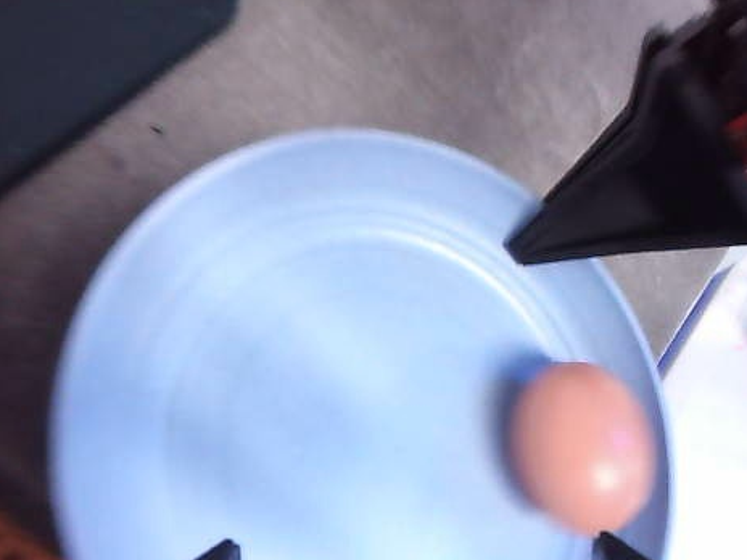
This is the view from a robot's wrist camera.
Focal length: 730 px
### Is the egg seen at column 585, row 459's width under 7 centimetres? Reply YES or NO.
YES

